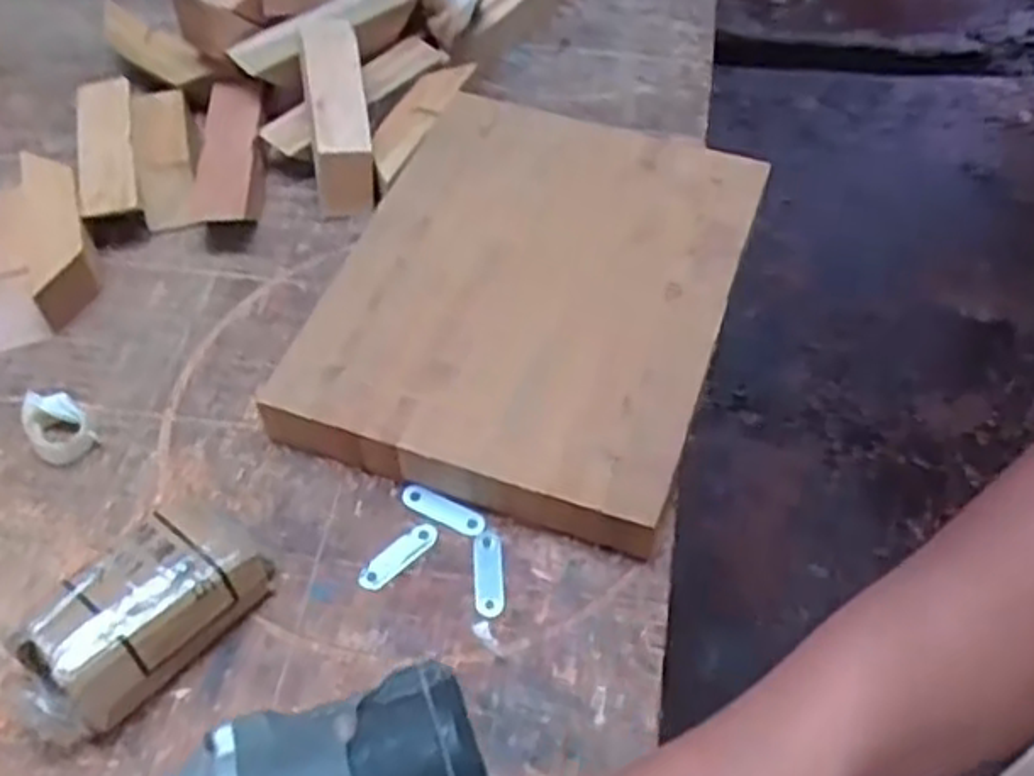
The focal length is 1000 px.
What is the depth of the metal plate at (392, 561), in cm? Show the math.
Edges: (361, 587), (434, 526)
True span ≈ 5.7 cm
Span in pixels = sqrt((434 - 361)^2 + (587 - 526)^2) = 95 px
Distance = focal length * true span / span in pixels = 1000 * 5.7 / 95 = 60.0 cm
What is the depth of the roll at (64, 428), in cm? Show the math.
Edges: (24, 431), (94, 431)
True span ≈ 4.5 cm
Span in pixels = 94 - 24 = 70 px
Distance = focal length * true span / span in pixels = 1000 * 4.5 / 70 = 64.3 cm
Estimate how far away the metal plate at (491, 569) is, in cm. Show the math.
Edges: (487, 530), (490, 619)
True span ≈ 5.3 cm
Span in pixels = sqrt((490 - 487)^2 + (619 - 530)^2) = 89 px
Distance = focal length * true span / span in pixels = 1000 * 5.3 / 89 = 59.6 cm
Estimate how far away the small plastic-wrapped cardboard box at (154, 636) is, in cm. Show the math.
Edges: (28, 719), (245, 530)
True span ≈ 15.8 cm
Span in pixels = sqrt((245 - 28)^2 + (719 - 530)^2) = 288 px
Distance = focal length * true span / span in pixels = 1000 * 15.8 / 288 = 54.9 cm
